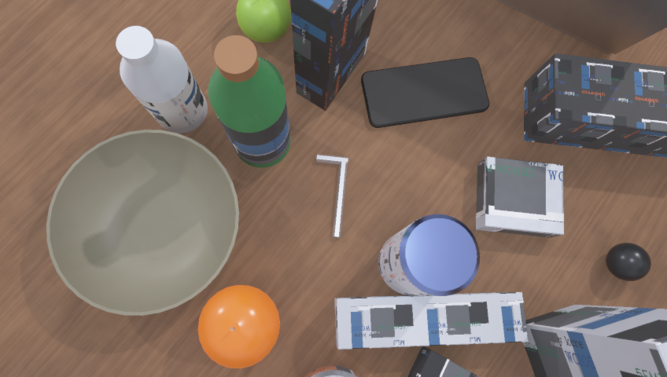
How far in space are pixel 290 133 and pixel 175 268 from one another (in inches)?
7.39

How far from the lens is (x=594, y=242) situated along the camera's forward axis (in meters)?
0.498

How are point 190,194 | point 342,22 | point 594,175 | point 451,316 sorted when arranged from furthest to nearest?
1. point 594,175
2. point 190,194
3. point 451,316
4. point 342,22

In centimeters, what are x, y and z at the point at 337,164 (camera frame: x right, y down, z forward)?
(0.5, -2.7, 50.2)

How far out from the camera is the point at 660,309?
1.182ft

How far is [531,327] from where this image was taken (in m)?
0.442

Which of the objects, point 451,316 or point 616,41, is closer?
point 451,316

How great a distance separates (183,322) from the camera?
0.457 metres

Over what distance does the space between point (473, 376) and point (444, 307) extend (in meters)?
0.067

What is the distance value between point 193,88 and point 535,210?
14.53 inches

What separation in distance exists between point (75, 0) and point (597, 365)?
0.643m

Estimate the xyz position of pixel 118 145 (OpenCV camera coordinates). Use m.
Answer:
(-0.215, -0.043, 0.454)

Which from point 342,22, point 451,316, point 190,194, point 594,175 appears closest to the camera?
point 342,22

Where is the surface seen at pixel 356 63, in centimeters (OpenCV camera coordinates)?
(2.7, -14.4, 52.0)

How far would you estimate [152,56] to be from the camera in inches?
14.87

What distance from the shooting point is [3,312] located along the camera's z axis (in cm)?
45.0

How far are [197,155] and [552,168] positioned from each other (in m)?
0.372

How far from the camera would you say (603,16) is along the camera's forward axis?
1.584 ft

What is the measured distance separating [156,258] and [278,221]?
129 mm

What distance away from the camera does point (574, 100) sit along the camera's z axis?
0.457 m

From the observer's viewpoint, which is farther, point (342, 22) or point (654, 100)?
point (654, 100)

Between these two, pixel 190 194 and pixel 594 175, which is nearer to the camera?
pixel 190 194

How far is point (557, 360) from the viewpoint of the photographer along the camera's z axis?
1.342 feet
